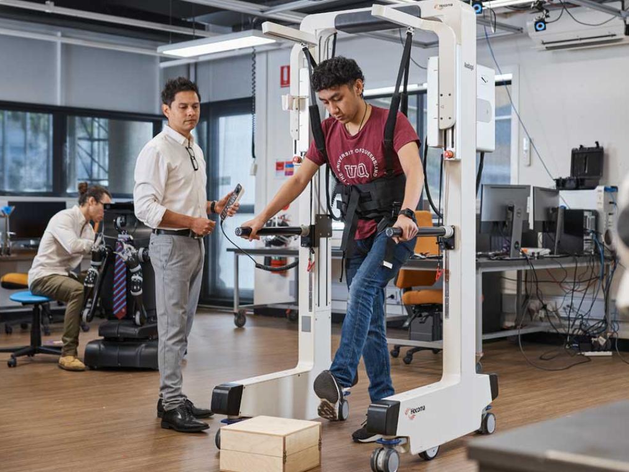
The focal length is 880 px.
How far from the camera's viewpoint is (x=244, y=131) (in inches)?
400

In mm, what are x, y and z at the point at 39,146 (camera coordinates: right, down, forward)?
(-3007, -976, 9659)

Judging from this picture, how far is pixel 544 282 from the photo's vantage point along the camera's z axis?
302 inches

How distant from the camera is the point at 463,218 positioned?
12.3 ft

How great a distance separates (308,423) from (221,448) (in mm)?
349

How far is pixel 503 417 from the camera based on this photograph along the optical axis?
444 centimetres

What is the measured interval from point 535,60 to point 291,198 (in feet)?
15.2

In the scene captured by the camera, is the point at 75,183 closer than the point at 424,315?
No

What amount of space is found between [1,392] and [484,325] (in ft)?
13.4

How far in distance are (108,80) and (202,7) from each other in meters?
1.81

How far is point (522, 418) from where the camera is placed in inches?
174

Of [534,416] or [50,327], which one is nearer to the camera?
[534,416]

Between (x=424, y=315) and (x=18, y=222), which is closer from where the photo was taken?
(x=424, y=315)

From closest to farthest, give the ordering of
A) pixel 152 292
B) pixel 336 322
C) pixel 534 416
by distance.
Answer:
pixel 534 416, pixel 152 292, pixel 336 322

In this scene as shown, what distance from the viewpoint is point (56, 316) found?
9003mm

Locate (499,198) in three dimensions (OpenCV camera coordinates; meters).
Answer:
(1.39, -0.28, 6.62)

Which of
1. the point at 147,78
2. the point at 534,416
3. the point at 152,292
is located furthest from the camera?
the point at 147,78

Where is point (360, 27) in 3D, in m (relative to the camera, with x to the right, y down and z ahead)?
(0.20, -0.91, 3.86)

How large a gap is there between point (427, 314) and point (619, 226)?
5345mm

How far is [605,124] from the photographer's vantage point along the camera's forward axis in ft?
24.1

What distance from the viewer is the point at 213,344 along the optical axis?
7.35 meters

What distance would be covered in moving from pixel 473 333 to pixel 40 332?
3.64 metres

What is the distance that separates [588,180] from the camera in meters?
7.28
